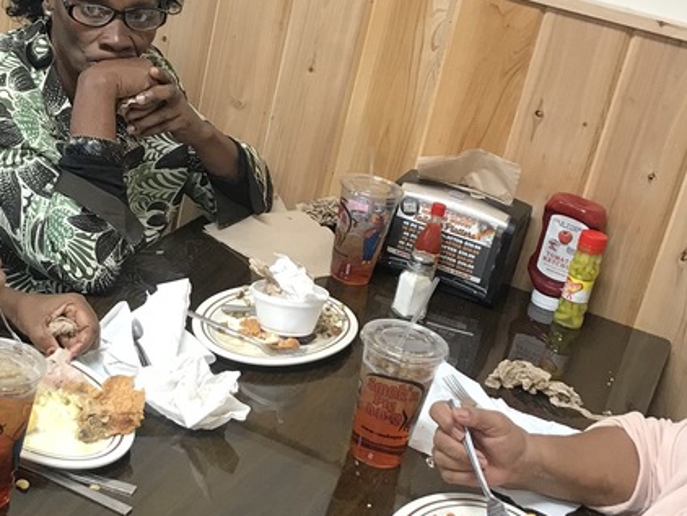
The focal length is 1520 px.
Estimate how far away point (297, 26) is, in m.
2.473
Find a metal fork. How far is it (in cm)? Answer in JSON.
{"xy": [492, 498], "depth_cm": 154.8}
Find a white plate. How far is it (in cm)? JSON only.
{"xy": [474, 511], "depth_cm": 157.4}
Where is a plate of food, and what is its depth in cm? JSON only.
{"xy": [75, 417], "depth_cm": 159.7}
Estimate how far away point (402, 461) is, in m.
1.667
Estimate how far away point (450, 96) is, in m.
2.399
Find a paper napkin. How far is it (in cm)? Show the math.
Position in the image: (498, 407)
Opposite edges: (430, 384), (577, 505)
Size in pixels = sqrt((577 - 430)**2 + (505 - 384)**2) = 190 px
Physical size ~ 21.4 cm
Depth = focal length * physical size / size in pixels = 1520 * 21.4 / 190 = 171.2 cm
